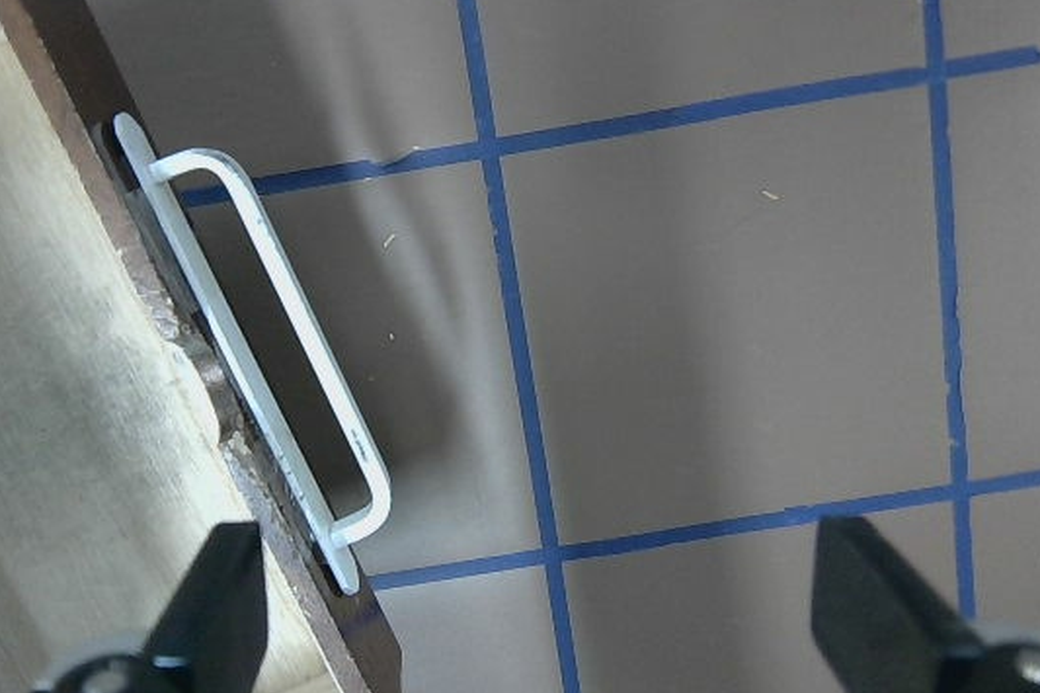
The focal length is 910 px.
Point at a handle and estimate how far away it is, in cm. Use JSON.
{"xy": [155, 172], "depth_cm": 33.2}
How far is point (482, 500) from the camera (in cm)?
52.4
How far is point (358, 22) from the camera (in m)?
0.47
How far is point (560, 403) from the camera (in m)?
0.51
